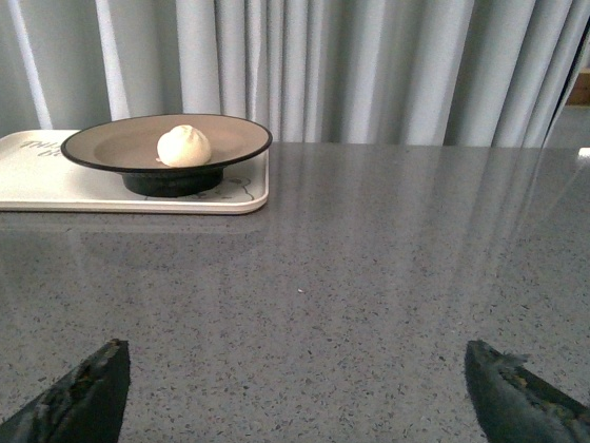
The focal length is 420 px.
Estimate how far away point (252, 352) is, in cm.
24.9
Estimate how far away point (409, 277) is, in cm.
32.2
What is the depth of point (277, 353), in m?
0.248
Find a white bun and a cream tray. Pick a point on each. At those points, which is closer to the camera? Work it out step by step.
White bun: at (183, 147), depth ≈ 44.4 cm
Cream tray: at (12, 179), depth ≈ 50.0 cm
Comparison: 44.4 < 50.0
Closer to the camera: white bun
